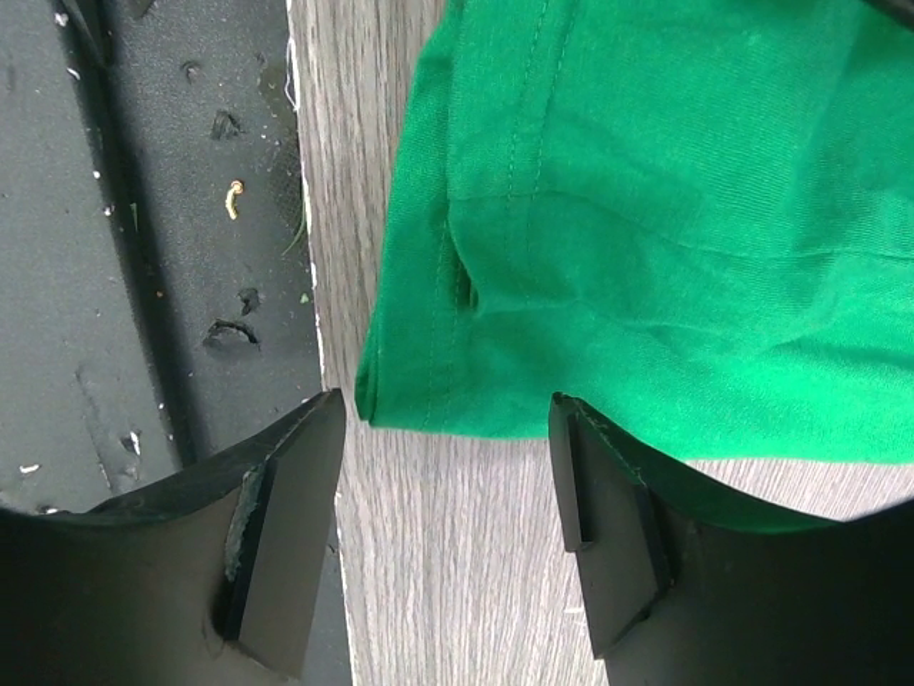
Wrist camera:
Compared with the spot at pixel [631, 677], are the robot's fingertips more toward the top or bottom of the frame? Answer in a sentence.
The robot's fingertips are nearer the top of the frame than the spot at pixel [631, 677].
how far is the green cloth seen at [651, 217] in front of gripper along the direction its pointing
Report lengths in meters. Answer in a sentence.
In the gripper's forward direction, the gap from the tips to the green cloth seen at [651, 217] measures 0.021 m.
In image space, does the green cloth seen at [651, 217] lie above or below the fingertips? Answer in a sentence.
The green cloth seen at [651, 217] appears above the fingertips in the photo.
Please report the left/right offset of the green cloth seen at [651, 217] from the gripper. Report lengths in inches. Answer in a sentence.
Seen from the wrist camera, the green cloth seen at [651, 217] is offset from the fingertips by 1.8 in right.
